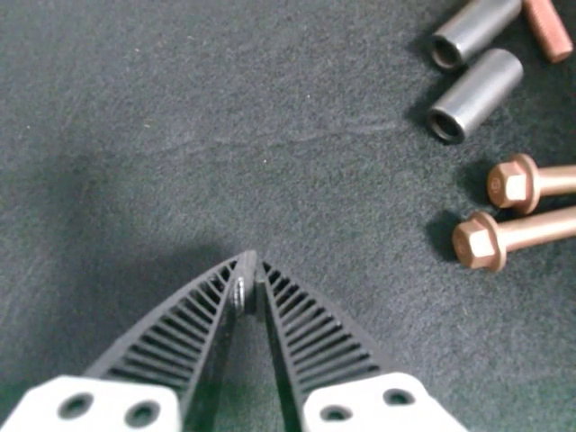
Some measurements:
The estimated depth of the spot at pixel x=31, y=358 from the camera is 5.9 inches.
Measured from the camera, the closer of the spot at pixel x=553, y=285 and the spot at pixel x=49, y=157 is the spot at pixel x=553, y=285.
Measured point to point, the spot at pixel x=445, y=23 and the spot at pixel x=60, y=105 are 6.6 inches apart.
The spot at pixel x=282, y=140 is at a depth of 6.4 inches.
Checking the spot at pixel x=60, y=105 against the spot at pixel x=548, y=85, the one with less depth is the spot at pixel x=548, y=85.
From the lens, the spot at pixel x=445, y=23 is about 6.7 inches away.
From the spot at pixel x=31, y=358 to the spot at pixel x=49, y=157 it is 3.2 inches.
